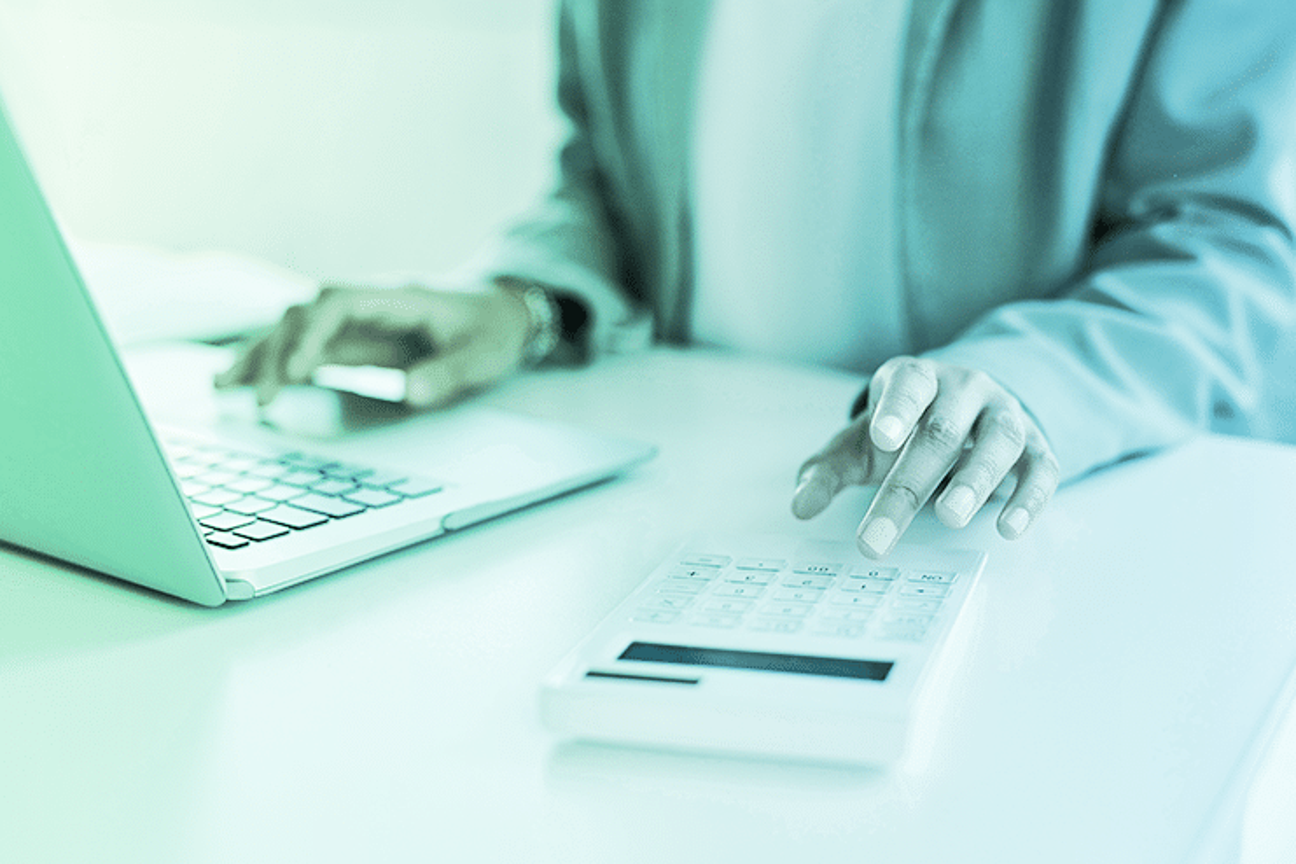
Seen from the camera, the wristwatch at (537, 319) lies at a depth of 98.6 cm.
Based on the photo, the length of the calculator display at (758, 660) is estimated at 8.3 cm.
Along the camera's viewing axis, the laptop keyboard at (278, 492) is 66.5 cm out.
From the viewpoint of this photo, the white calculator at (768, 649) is 51.6 cm away.
